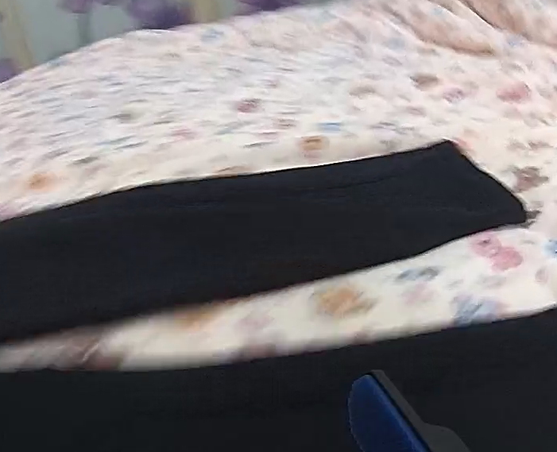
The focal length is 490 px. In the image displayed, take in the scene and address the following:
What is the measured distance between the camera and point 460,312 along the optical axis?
279 mm

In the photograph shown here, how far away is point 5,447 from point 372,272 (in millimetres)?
245

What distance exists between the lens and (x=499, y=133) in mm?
473

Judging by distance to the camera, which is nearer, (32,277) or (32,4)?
(32,277)

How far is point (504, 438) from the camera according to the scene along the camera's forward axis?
0.201 metres

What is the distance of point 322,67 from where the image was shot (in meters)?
0.751

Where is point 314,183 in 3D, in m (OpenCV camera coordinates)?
(0.031, -0.035, 0.418)

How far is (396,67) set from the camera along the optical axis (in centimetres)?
71.2

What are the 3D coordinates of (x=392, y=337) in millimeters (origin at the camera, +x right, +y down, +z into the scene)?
(65, 60, 264)

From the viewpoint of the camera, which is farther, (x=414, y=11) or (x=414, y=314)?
(x=414, y=11)

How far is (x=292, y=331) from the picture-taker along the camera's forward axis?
28.1cm

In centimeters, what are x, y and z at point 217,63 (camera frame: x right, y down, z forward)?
(-10.1, -29.4, 85.7)

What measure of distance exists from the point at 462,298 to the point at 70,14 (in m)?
2.102

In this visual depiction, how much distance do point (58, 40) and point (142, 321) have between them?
203.4 centimetres

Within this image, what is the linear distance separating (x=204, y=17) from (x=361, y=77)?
5.116 feet

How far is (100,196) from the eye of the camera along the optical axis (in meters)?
0.432

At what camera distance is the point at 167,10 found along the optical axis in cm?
196.3

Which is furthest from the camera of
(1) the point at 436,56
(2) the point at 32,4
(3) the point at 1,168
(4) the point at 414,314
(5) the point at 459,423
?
(2) the point at 32,4

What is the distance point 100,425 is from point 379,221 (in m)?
0.238

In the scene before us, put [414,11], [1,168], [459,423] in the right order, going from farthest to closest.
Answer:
[414,11], [1,168], [459,423]

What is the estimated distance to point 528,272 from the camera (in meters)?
0.302

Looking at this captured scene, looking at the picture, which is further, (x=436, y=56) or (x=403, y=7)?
(x=403, y=7)

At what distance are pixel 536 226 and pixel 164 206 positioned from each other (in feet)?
0.990
